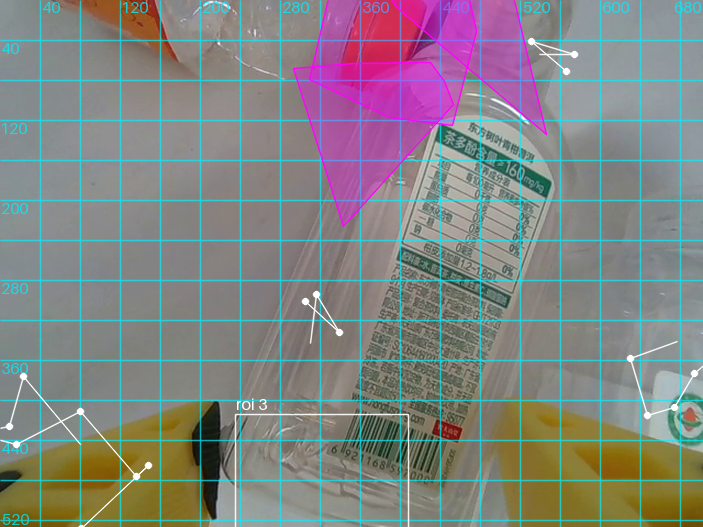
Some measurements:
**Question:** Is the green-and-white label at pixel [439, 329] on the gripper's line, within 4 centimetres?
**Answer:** Yes.

